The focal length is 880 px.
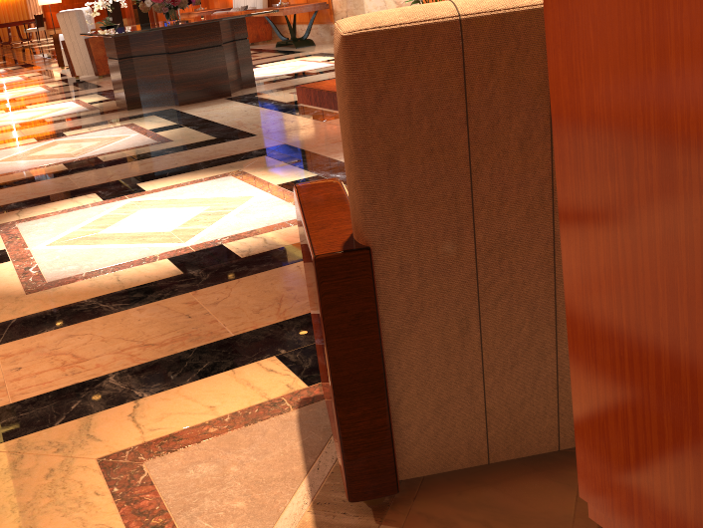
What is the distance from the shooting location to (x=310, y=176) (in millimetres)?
4667

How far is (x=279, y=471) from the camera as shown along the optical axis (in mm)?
1972

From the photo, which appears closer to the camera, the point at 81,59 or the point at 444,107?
the point at 444,107

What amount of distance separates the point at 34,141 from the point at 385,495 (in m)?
6.21

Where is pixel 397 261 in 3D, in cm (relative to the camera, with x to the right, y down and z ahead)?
(8, 0, 156)

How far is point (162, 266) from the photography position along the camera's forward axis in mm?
3501

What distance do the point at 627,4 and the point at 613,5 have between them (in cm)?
2

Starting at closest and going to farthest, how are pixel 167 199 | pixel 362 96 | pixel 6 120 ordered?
pixel 362 96, pixel 167 199, pixel 6 120

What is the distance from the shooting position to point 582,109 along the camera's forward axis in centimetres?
92

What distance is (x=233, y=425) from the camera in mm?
2194

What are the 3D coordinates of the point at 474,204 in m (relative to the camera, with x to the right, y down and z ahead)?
(0.21, -0.10, 1.54)

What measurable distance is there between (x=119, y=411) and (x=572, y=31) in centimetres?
179

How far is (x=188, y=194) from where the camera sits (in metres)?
4.63

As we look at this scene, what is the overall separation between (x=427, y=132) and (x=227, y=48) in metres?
7.38

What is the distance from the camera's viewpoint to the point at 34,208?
4.79 m

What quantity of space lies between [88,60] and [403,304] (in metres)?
11.5

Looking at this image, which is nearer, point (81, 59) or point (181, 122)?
point (181, 122)

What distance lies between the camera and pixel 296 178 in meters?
4.66

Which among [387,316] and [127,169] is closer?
[387,316]

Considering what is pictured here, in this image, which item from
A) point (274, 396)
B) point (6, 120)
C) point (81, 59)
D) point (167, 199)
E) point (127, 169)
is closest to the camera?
point (274, 396)

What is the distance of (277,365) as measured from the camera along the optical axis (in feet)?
8.18

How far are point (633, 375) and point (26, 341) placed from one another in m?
2.39

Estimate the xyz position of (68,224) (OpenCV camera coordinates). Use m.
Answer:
(-1.40, -0.20, 4.35)
